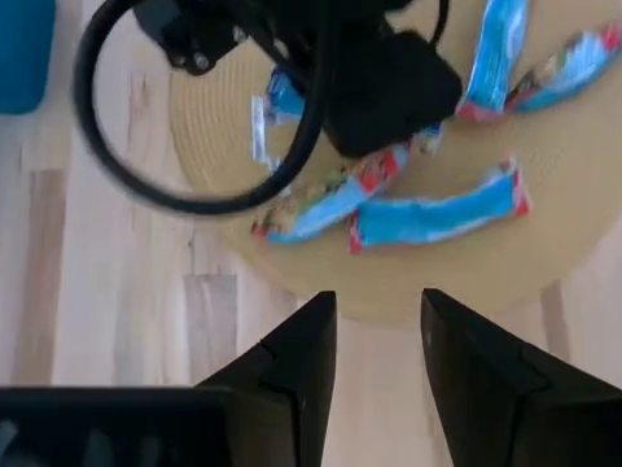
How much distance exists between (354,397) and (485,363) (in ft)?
0.80

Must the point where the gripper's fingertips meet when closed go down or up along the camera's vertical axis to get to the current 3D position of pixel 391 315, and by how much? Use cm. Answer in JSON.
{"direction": "down", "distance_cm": 3.9}

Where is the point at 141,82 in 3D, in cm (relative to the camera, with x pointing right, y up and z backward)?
(-13.4, 12.1, -34.7)

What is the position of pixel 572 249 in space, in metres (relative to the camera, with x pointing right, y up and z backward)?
(0.192, -0.012, -0.292)

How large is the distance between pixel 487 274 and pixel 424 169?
90 mm

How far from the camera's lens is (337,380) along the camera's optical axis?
293 mm

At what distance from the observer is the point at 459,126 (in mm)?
315

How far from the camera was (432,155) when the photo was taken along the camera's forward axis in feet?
1.03

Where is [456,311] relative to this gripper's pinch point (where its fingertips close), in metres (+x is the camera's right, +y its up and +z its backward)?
(0.013, 0.003, 0.020)

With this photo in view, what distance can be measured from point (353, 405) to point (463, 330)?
0.23 meters

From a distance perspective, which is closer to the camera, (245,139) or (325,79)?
(325,79)

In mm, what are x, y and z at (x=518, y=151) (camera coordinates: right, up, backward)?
(158, 63, -308)

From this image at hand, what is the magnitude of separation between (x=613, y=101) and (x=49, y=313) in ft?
1.49

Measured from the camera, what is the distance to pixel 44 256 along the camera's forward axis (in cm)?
32.7

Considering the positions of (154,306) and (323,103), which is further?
(154,306)

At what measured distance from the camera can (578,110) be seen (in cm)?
30.9

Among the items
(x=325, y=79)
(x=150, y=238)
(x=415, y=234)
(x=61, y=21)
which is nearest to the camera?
(x=325, y=79)

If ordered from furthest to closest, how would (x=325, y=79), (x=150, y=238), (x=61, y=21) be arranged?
(x=61, y=21), (x=150, y=238), (x=325, y=79)

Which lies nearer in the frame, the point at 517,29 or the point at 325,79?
the point at 325,79

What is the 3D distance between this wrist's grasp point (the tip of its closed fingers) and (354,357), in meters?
0.20

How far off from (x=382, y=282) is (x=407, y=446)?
4.48 inches

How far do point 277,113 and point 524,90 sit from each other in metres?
0.18

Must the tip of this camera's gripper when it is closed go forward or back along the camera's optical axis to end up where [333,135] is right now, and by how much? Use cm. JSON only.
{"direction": "forward", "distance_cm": 7.3}

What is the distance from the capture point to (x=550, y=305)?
0.944ft

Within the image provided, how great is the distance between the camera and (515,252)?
11.63 inches

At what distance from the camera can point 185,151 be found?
0.33m

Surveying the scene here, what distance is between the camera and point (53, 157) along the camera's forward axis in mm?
341
